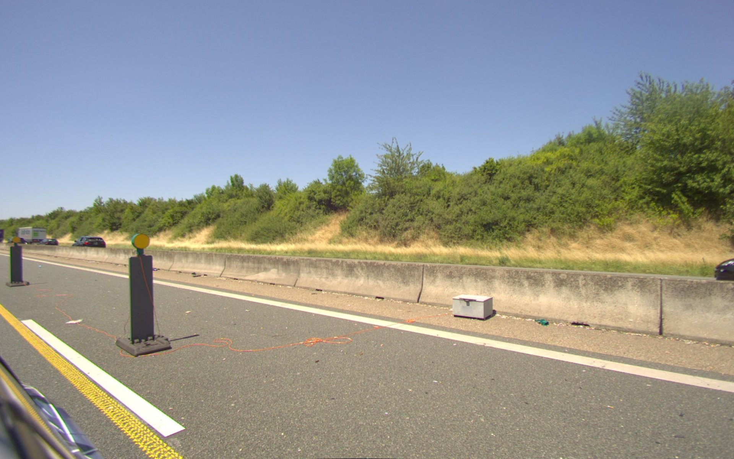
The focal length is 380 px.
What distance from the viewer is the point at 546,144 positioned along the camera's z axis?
144 feet

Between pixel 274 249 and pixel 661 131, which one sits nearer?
pixel 661 131

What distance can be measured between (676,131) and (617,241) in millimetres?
7315

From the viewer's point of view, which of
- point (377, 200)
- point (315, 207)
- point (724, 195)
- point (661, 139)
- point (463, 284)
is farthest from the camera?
point (315, 207)

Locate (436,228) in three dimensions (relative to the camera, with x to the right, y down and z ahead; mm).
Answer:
(6478, 4, 32827)

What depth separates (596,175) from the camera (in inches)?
1083

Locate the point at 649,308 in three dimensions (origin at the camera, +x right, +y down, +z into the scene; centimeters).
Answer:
(417, 112, 552)

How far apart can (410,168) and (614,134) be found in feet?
57.1

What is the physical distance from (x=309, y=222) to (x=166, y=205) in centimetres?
4750

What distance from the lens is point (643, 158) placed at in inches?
976

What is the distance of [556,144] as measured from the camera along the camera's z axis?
1563 inches

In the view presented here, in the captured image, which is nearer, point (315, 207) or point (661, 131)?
point (661, 131)

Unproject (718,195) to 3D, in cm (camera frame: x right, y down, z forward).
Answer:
(2256, -199, 2407)

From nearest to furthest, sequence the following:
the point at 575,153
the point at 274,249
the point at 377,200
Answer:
the point at 575,153, the point at 377,200, the point at 274,249

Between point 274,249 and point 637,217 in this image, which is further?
point 274,249

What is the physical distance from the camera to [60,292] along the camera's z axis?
1035 cm

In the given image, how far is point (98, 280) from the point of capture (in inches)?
521

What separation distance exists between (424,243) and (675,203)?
1693cm

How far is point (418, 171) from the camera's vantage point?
40.0 metres

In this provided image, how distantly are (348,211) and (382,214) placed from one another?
25.1ft

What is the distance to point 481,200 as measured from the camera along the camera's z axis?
29.4 m

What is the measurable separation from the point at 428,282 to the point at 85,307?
7158 millimetres

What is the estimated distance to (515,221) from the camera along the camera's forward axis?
27839 millimetres
